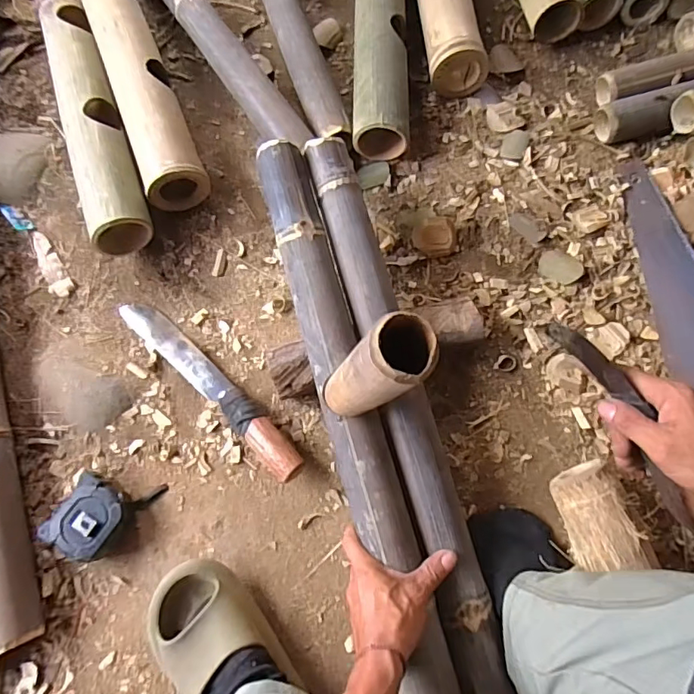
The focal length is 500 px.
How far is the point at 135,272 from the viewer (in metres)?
0.744

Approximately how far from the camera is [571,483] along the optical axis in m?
0.540

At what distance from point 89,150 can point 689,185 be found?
0.843 meters

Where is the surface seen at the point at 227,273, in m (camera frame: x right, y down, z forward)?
(-0.170, -0.109, 0.733)

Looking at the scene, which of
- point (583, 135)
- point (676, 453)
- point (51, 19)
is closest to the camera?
point (676, 453)

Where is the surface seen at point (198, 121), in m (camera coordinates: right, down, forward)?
(-0.236, -0.364, 0.801)

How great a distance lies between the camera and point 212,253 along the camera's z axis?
2.437ft

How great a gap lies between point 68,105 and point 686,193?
0.898m

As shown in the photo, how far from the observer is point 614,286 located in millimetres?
652

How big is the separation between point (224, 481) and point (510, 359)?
39.9 cm

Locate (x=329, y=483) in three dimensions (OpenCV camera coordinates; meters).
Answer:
(-0.019, 0.168, 0.640)

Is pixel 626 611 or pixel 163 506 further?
pixel 163 506

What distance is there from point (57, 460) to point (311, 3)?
32.46 inches

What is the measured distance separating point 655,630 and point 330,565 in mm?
362

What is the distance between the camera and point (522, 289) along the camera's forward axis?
0.673 m

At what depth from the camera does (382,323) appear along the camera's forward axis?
1.213 ft

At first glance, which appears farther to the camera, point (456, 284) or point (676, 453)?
point (456, 284)

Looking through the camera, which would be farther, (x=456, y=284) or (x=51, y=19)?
(x=51, y=19)

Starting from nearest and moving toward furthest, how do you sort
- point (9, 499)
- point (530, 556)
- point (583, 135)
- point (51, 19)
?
point (530, 556) → point (9, 499) → point (583, 135) → point (51, 19)

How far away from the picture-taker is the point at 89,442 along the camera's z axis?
68.0cm

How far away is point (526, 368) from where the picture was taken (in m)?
0.653

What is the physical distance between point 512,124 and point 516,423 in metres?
0.448

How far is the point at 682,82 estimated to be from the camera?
0.679 m
